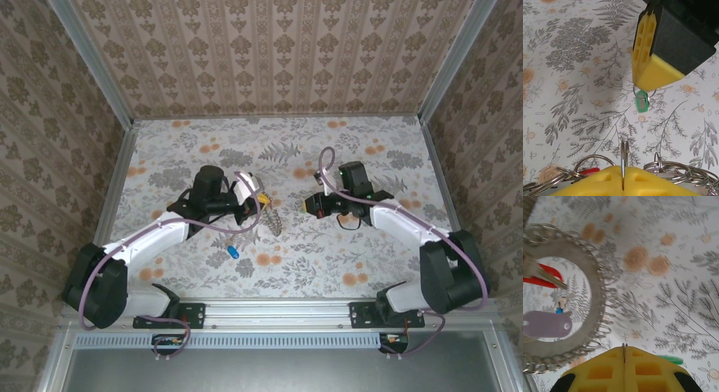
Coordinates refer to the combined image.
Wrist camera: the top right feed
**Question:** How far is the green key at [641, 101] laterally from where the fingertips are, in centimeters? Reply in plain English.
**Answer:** Seen from the wrist camera, the green key at [641, 101] is offset from the fingertips by 2.0 centimeters to the right.

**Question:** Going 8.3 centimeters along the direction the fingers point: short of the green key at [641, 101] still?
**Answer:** Yes

